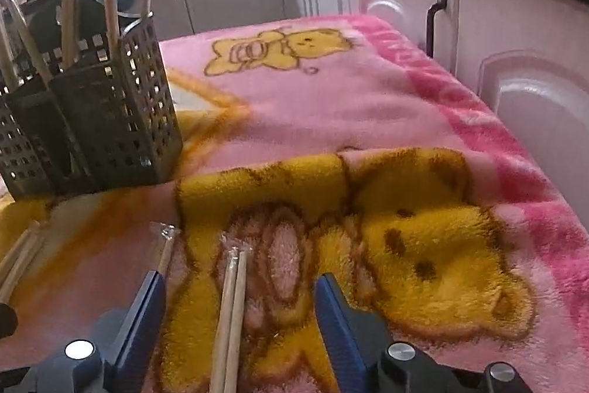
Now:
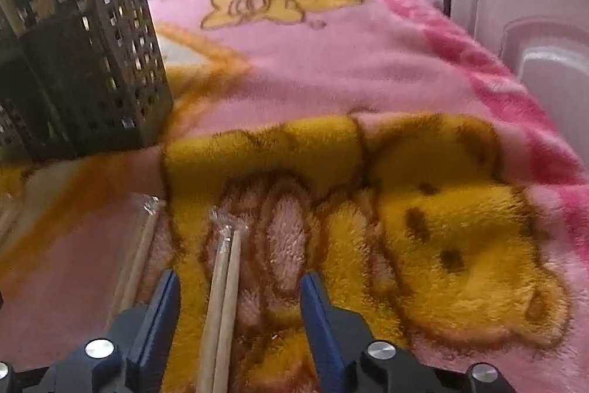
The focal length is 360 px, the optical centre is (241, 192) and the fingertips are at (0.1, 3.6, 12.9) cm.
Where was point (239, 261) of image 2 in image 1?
[245, 276]
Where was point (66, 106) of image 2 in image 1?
[90, 146]
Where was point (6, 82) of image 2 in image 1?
[33, 122]
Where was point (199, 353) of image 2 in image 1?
[213, 351]
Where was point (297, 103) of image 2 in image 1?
[292, 144]
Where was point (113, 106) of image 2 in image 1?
[131, 147]
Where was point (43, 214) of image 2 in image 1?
[67, 240]
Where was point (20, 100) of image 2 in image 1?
[46, 138]
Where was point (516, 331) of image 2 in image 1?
[484, 326]
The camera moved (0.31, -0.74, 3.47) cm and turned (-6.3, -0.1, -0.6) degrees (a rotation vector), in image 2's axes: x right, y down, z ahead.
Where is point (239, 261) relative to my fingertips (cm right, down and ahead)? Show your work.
In image 1: (245, 276)
Lens distortion: small
Corrected for the turn = (245, 276) rotated by (6.3, 0.1, 0.6) degrees = (245, 235)
Disparity in y = 235 - 261 = -26 px
Pixels from centre = 235 - 192 = 43 px
Depth = (focal length · move down - pixels from centre · move ahead) / disparity = (360 · (-0.74) - 43 · 3.47) / (-26) = (-266.4 - 149.21) / (-26) = -415.61 / (-26) = 16.0 cm
Right of the camera = (x - centre x) · depth / focal length = (239 - 241) · 16.0 / 360 = -0.1 cm
Down from the camera = (y - centre y) · depth / focal length = (261 - 192) · 16.0 / 360 = 3.1 cm
Offset = (right, down, depth) - fingertips = (-0.1, 3.1, 16.0) - (0.1, 3.6, 12.9) = (-0.2, -0.5, 3.1) cm
Between the fingers? no
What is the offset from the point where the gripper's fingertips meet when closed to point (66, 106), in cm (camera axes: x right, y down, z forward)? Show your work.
In image 1: (90, 146)
Lens distortion: too large to triangulate
Depth ≈ 21.9 cm
Right of the camera ≈ -11.9 cm
Down from the camera ≈ -5.8 cm
Offset = (right, down, depth) - fingertips = (-11.9, -5.8, 21.9) - (0.1, 3.6, 12.9) = (-12.0, -9.4, 9.0) cm
Between the fingers? no
